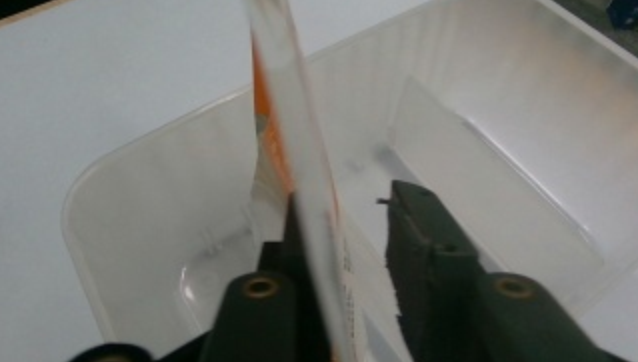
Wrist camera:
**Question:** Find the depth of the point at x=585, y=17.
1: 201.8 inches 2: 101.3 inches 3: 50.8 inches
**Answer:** 3

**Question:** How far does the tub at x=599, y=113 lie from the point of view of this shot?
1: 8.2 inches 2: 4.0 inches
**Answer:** 1

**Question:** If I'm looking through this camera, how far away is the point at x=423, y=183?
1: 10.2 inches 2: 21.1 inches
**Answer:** 1

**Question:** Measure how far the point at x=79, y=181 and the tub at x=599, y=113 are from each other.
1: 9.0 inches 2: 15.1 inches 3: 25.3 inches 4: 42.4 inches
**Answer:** 1

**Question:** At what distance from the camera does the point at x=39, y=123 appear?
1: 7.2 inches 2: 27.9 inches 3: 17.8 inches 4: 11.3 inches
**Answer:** 4

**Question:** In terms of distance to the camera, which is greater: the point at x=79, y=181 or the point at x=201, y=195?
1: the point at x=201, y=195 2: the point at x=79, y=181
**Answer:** 1

